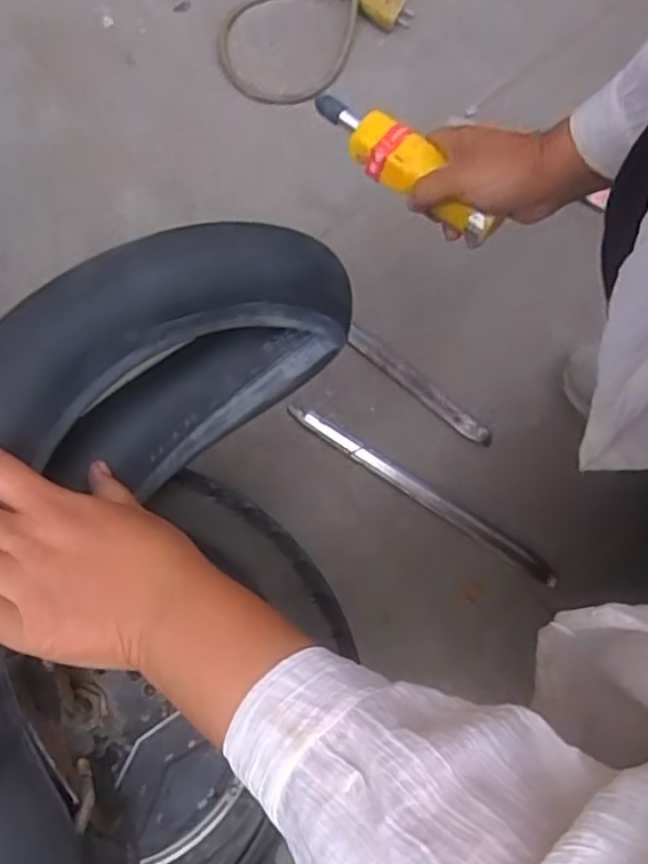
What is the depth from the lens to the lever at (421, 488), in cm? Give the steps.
Opposite edges: (288, 409), (556, 578)
Real span parallel to the image plane ≈ 29.6 cm
Apparent span = sqrt((556 - 288)^2 + (578 - 409)^2) = 317 px
Focal length ≈ 700 px
Depth = focal length * real span / apparent span = 700 * 29.6 / 317 = 65.4 cm
